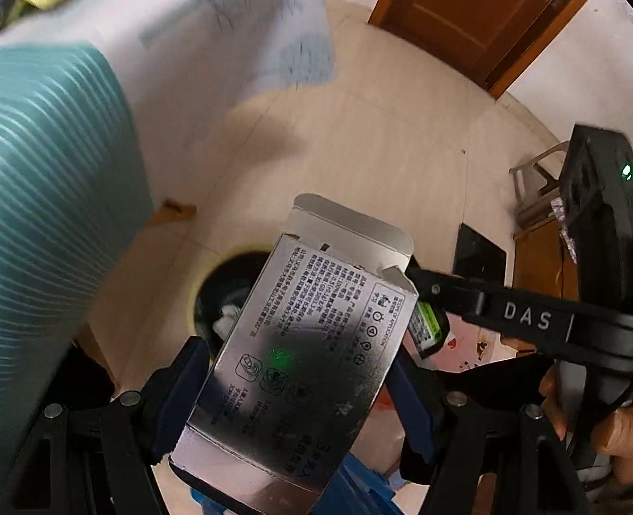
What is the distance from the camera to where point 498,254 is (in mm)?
1007

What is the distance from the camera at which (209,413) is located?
9.1cm

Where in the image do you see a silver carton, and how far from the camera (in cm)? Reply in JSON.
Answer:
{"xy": [303, 356], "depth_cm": 10.0}

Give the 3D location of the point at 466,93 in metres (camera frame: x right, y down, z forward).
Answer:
(0.901, -0.962, 1.363)

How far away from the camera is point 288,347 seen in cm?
10.1

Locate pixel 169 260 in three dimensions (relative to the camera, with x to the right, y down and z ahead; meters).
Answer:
(-0.405, 0.006, 0.742)

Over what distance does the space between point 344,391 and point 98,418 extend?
8.1cm

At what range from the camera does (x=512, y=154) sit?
129.6 centimetres

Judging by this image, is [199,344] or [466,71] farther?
[466,71]

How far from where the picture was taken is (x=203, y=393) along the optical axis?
9.4 cm

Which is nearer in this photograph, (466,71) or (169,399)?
(169,399)

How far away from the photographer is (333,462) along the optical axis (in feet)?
0.28

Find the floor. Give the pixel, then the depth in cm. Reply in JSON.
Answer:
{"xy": [379, 134], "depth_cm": 102.7}

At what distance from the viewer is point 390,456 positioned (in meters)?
0.70

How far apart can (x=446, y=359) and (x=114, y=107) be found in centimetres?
56.3

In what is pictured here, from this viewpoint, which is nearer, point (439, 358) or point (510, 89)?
point (439, 358)

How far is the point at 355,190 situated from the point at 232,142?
0.43 metres

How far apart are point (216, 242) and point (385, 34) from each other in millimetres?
1582

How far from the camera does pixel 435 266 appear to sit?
35.85 inches
